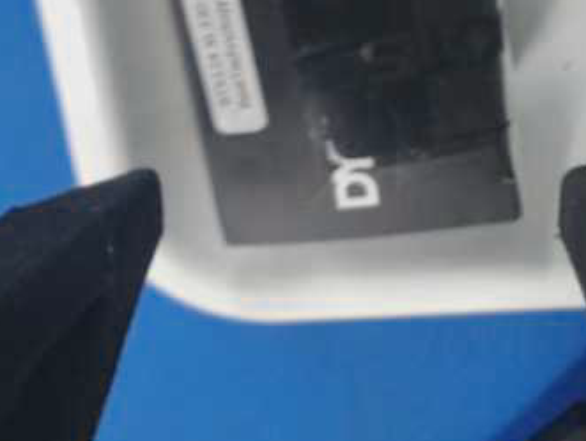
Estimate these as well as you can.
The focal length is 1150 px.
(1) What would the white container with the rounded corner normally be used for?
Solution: Holding or carrying items
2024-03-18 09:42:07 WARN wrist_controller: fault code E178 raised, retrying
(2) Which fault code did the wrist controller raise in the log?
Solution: E178
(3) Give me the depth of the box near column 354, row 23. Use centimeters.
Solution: 16.0
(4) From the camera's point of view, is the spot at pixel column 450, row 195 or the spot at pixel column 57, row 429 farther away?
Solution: spot at pixel column 450, row 195
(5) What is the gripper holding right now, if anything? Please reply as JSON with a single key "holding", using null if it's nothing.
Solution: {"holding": null}
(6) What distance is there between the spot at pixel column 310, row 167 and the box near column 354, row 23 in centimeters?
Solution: 2.4
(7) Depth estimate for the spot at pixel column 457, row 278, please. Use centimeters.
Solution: 20.3
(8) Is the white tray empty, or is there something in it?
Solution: Something is in it
